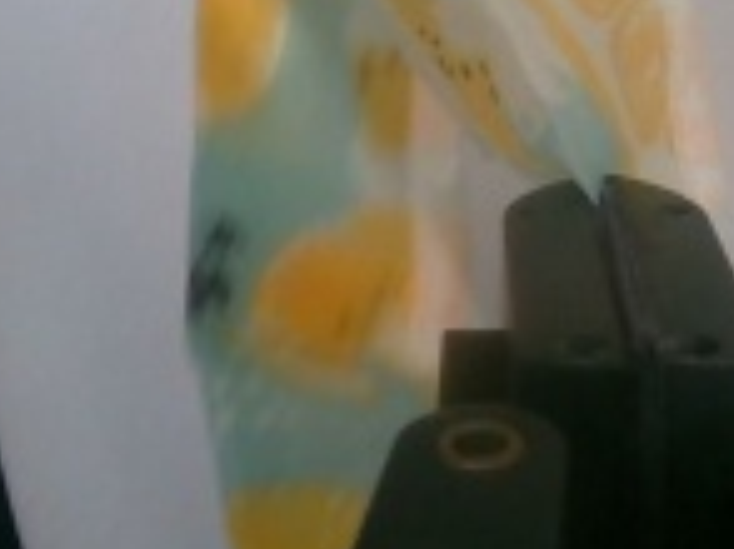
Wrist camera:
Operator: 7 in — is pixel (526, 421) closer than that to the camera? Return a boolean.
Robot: true
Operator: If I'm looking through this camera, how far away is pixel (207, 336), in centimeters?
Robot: 15.4
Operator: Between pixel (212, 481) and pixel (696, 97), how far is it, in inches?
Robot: 3.2
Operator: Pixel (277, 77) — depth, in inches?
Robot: 6.4
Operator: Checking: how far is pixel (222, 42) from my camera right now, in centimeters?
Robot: 16.8
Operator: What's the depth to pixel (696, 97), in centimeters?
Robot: 14.2
